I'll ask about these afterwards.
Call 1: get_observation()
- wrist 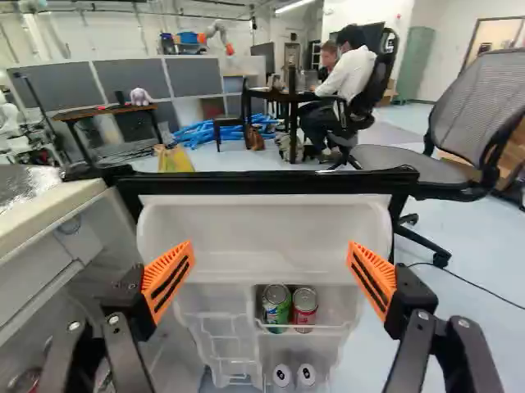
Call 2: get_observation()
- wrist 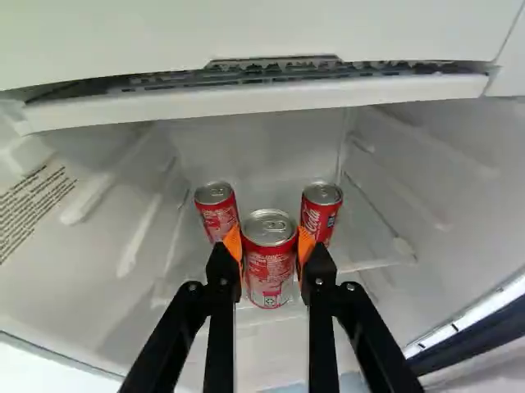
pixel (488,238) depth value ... 202 mm.
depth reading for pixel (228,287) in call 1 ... 380 mm.
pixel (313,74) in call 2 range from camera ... 137 mm.
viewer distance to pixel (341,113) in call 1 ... 1795 mm.
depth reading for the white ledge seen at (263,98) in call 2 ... 135 mm.
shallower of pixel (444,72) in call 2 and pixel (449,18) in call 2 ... Pixel (449,18) in call 2.
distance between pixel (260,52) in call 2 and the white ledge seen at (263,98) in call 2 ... 27 mm.
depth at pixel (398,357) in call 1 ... 86 mm.
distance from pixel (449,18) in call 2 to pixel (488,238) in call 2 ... 214 mm.
